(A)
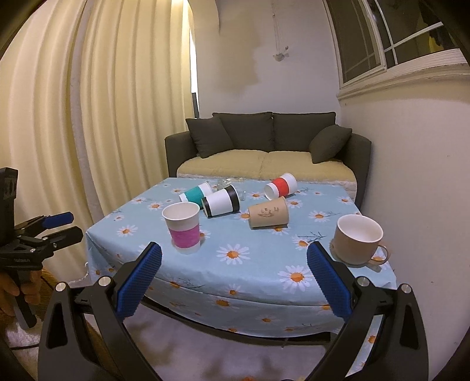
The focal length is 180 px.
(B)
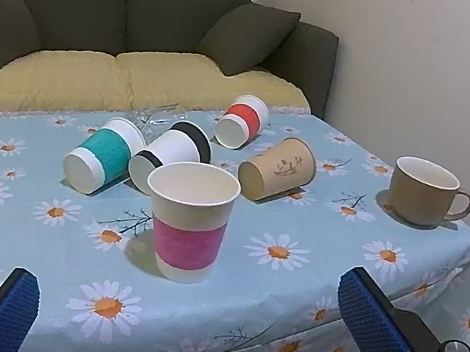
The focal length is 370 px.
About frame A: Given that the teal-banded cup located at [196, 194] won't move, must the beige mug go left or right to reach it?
left

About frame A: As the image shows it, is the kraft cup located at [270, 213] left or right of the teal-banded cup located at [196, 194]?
right

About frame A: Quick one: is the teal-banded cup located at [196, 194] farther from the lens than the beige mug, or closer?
farther

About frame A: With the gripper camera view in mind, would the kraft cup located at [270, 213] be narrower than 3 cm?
no

